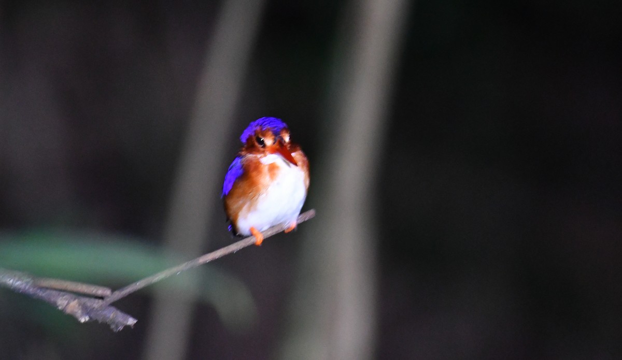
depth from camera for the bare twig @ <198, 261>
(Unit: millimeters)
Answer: 475 millimeters, roughly.
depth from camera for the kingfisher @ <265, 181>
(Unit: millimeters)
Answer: 605 millimeters, roughly.
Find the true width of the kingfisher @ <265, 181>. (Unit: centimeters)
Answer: 6.0 centimeters
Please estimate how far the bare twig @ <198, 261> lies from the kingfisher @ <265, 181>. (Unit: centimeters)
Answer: roughly 14.1 centimeters
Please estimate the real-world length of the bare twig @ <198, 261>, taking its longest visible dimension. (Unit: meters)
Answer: It's about 0.131 meters long.
